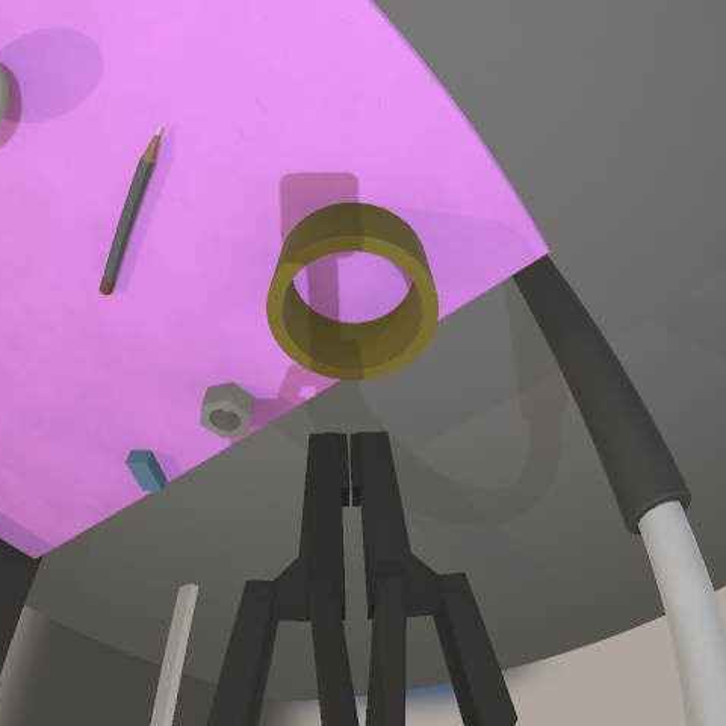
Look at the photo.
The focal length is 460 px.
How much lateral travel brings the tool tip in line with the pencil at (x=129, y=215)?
That's 12.5 cm left.
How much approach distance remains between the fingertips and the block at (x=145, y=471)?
Around 15.7 cm forward.
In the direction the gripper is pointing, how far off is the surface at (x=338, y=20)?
Estimated 15.8 cm.
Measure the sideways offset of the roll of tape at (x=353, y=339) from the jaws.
Looks like 1.1 cm right.
